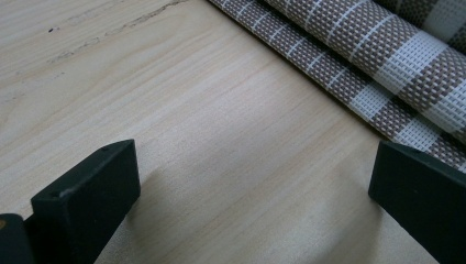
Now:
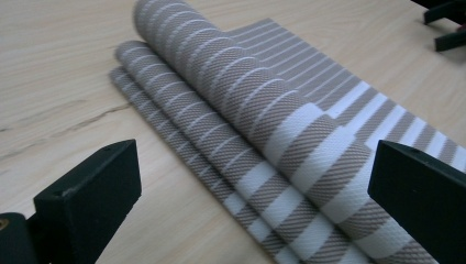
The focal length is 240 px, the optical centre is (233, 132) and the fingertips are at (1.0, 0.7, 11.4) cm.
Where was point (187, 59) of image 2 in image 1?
out of view
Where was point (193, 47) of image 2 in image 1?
out of view
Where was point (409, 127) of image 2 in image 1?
out of view
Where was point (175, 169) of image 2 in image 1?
[268, 66]
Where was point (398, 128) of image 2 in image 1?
out of view
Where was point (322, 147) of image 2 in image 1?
out of view
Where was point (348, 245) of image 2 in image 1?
out of view
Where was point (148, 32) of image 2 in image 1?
out of view
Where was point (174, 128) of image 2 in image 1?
[264, 8]
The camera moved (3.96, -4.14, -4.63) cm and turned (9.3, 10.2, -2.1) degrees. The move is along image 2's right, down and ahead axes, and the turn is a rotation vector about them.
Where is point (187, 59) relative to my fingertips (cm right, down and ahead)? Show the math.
Same point in image 1: out of view, so can't triangulate
Depth ≈ 17.7 cm
Right of the camera = (x - centre x) × depth / focal length = (187 - 233) × 17.7 / 240 = -3.4 cm
Down from the camera = (y - centre y) × depth / focal length = (59 - 132) × 17.7 / 240 = -5.4 cm
From the fingertips = (right, down, depth) - fingertips = (-3.4, -5.4, 17.7) - (1.0, 0.7, 11.4) = (-4.4, -6.1, 6.3) cm
Between the fingers? no
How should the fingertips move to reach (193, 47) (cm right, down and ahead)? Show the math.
Same point in image 1: out of view, so can't triangulate
Depth ≈ 17.5 cm
Right of the camera = (x - centre x) × depth / focal length = (193 - 233) × 17.5 / 240 = -2.9 cm
Down from the camera = (y - centre y) × depth / focal length = (47 - 132) × 17.5 / 240 = -6.2 cm
From the fingertips = (right, down, depth) - fingertips = (-2.9, -6.2, 17.5) - (1.0, 0.7, 11.4) = (-3.9, -6.9, 6.1) cm
Between the fingers? no
